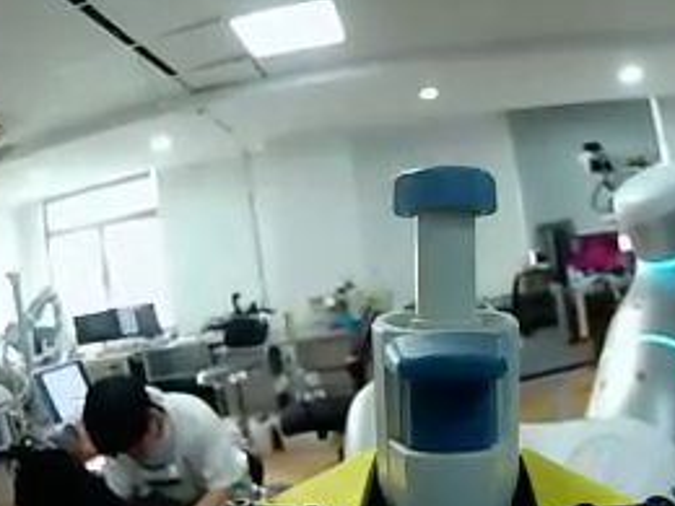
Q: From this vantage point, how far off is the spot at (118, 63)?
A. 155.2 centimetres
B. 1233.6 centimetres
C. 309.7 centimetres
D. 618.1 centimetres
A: C. 309.7 centimetres
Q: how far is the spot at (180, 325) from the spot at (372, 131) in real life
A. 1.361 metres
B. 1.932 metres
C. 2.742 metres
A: C. 2.742 metres
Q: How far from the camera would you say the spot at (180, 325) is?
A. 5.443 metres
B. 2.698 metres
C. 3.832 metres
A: A. 5.443 metres
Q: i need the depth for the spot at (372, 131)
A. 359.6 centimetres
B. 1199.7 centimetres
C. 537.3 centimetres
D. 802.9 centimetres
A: C. 537.3 centimetres
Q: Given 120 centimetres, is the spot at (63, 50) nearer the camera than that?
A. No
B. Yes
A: A. No
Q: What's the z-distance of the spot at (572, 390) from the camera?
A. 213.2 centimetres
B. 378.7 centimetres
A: B. 378.7 centimetres
